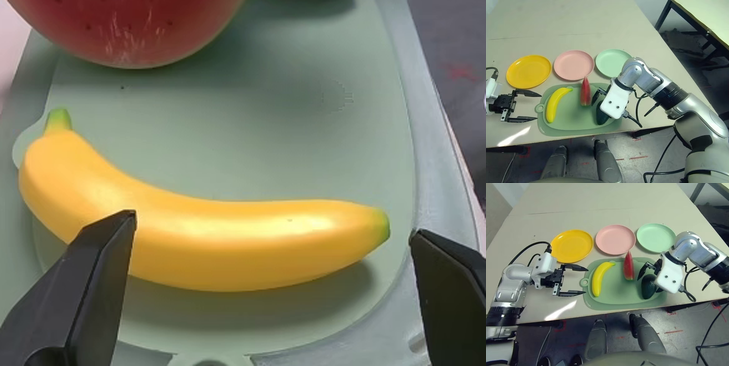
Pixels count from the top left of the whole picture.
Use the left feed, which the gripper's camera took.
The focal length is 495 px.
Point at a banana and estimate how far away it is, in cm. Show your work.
Position in the image: (209, 234)
Edges: (21, 168), (341, 269)
Span in the image = √((341 − 21)² + (269 − 168)²) = 336 px
True span ≈ 13.3 cm
Distance = focal length × true span ÷ span in the image = 495 × 13.3 ÷ 336 = 19.6 cm
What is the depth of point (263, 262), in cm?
18.0
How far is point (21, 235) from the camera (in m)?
0.22
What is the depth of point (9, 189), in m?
0.23
